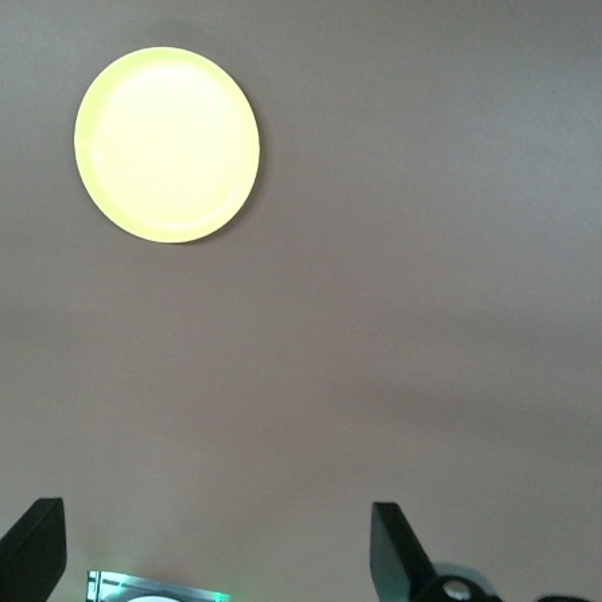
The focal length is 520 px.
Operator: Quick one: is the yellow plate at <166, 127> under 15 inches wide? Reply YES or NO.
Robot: YES
